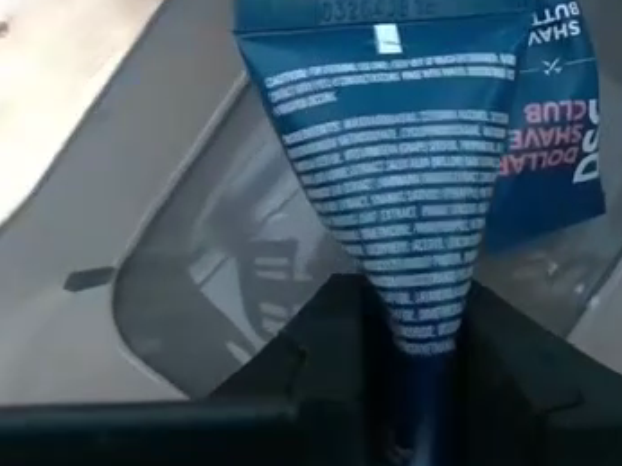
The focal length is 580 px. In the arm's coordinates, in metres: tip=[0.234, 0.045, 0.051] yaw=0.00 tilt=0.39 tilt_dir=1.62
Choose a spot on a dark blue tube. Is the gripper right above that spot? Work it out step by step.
Dark blue tube: pixel (387, 125)
Spot straight below the gripper: (400, 287)
Gap right in the image ≈ -0.003 m
Gap up in the image ≈ 0.026 m
Image right, in the arm's axes = (cos(yaw), sin(yaw)) = (cos(0.00), sin(0.00)) = (1.000, 0.000)
Image up, in the arm's axes = (-sin(yaw), cos(yaw)) = (0.000, 1.000)
Move = gap right × image right + gap up × image up = -0.003 × (1.000, 0.000) + 0.026 × (0.000, 1.000) = (-0.003, 0.026) m
New position = tip + move = (0.234, 0.045) + (-0.003, 0.026) = (0.231, 0.071) m
Distance to move = √((-0.003)² + 0.026²) = 0.026 m
Lined up (within 0.02 m)? 0.026 ≥ 0.02, so no
